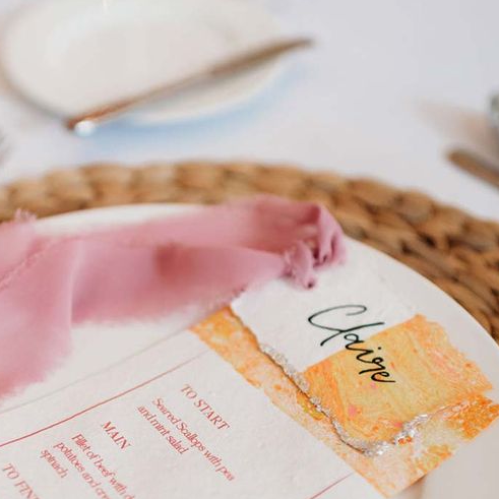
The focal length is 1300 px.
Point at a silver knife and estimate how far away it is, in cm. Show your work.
Position in the image: (182, 84)
Endpoints: (66, 125), (306, 38)
Size in the image = √((306 - 66)² + (125 - 38)²) = 255 px
Physical size ≈ 13.8 cm
Distance from the camera = focal length × physical size / size in the image = 1300 × 13.8 / 255 = 70.4 cm
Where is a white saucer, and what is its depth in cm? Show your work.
Position in the image: (135, 48)
Endpoints: (1, 54), (282, 36)
Size in the image = √((282 - 1)² + (54 - 36)²) = 282 px
Physical size ≈ 16.3 cm
Distance from the camera = focal length × physical size / size in the image = 1300 × 16.3 / 282 = 75.1 cm
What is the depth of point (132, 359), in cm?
52.2
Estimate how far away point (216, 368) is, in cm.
51.5
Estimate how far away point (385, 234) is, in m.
0.596
